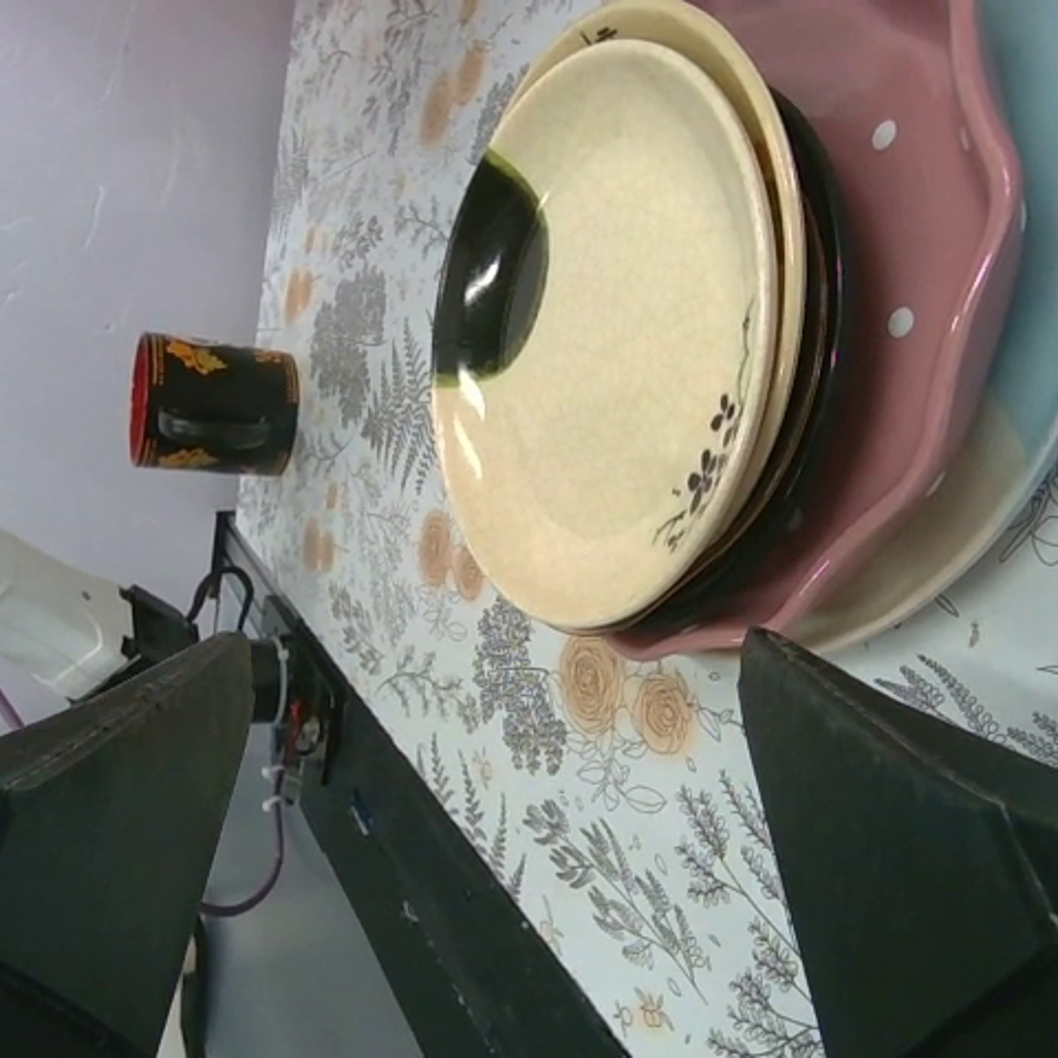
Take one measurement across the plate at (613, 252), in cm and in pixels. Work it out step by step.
True size ≈ 14.4 cm
Edge pixels: (595, 625), (613, 44)
Size in pixels = √((613 - 595)² + (625 - 44)²) = 581 px
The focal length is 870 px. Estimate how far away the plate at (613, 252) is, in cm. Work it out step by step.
Distance from the camera = focal length × true size / size in pixels = 870 × 14.4 / 581 = 21.6 cm
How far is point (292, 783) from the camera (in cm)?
64.1
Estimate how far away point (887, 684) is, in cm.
20.8
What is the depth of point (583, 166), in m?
0.241
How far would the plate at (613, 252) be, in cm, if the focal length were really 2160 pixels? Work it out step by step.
Distance from the camera = focal length × true size / size in pixels = 2160 × 14.4 / 581 = 53.5 cm
